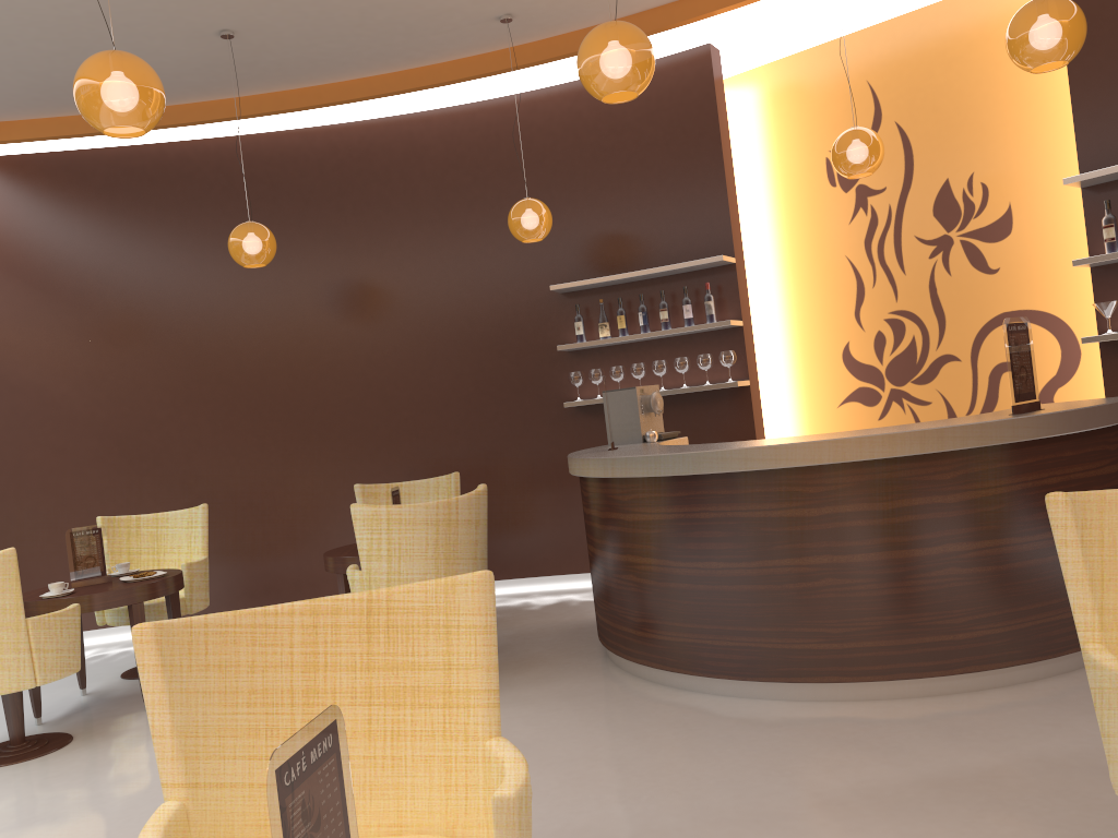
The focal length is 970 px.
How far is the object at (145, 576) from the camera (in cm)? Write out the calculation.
Edge pixels: (119, 576), (165, 574)
Physical size ≈ 26.3 cm
Size in pixels = √((165 - 119)² + (576 - 574)²) = 46 px
Distance = focal length · physical size / size in pixels = 970 · 26.3 / 46 = 554.6 cm
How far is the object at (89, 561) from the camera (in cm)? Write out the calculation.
Edge pixels: (82, 526), (89, 585)
Physical size ≈ 33.4 cm
Size in pixels = √((89 - 82)² + (585 - 526)²) = 59 px
Distance = focal length · physical size / size in pixels = 970 · 33.4 / 59 = 549.1 cm
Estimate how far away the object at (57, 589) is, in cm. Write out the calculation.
Edge pixels: (41, 595), (74, 590)
Physical size ≈ 17.8 cm
Size in pixels = √((74 - 41)² + (595 - 590)²) = 33 px
Distance = focal length · physical size / size in pixels = 970 · 17.8 / 33 = 523.2 cm
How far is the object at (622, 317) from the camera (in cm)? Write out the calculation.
Edge pixels: (618, 298), (623, 336)
Physical size ≈ 28.3 cm
Size in pixels = √((623 - 618)² + (336 - 298)²) = 38 px
Distance = focal length · physical size / size in pixels = 970 · 28.3 / 38 = 722.4 cm
